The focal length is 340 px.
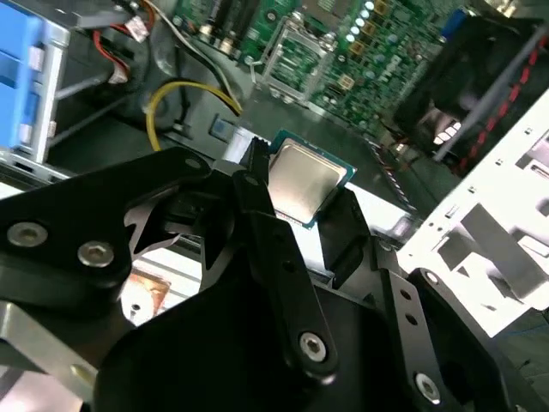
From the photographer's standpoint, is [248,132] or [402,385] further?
[248,132]

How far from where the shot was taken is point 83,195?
78 millimetres

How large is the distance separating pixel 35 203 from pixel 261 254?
4.9cm

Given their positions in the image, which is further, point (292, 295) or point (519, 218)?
point (519, 218)

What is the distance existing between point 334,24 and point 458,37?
10.4cm

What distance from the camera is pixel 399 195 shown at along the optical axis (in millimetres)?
260

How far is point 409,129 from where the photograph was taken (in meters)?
0.272

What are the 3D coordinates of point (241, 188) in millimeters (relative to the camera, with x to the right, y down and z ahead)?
(-10, -5, 107)

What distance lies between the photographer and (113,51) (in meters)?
0.323

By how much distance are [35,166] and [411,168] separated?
0.285 metres

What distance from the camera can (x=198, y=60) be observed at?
32.5 centimetres

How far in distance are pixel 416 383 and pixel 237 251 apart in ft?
0.169

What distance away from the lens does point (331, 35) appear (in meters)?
0.308

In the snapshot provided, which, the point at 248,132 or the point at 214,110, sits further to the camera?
the point at 214,110

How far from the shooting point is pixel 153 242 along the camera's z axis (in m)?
0.101

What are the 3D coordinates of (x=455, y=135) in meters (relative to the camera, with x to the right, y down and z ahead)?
(0.112, -0.042, 0.209)

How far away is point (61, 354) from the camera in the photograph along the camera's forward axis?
60 millimetres

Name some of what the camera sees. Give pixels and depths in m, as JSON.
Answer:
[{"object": "metal-framed socket", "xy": [299, 58], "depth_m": 0.321}, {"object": "cpu", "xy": [304, 176], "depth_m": 0.150}]
